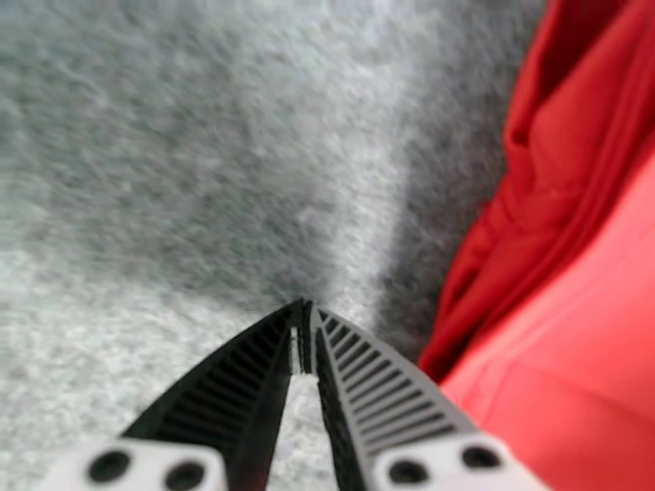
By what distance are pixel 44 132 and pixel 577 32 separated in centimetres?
12.2

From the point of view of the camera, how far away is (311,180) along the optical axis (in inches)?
4.47

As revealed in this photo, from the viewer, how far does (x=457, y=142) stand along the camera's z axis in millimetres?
114

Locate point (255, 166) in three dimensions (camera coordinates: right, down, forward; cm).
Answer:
(-1.6, -1.8, 11.2)

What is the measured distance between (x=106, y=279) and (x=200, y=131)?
4.4 centimetres

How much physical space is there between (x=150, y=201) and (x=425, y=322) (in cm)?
7.8

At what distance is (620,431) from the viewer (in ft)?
0.446

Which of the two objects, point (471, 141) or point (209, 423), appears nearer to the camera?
point (209, 423)

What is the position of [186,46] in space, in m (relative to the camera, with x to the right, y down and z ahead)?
(-0.029, -0.043, 0.103)

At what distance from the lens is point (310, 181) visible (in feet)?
0.372

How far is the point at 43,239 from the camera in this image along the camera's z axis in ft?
0.368

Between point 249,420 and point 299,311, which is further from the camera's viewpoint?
point 299,311

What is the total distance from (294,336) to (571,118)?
0.082m

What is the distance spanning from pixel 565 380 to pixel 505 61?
0.284ft

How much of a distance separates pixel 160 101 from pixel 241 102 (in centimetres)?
1.8

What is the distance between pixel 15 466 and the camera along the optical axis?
0.130m

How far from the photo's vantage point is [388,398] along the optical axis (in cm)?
8.8

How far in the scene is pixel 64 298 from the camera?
0.117 m

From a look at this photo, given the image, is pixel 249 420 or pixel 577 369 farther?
pixel 577 369

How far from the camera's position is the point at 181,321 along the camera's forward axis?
121 mm

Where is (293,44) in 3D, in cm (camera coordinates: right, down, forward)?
(-0.6, -4.4, 10.5)
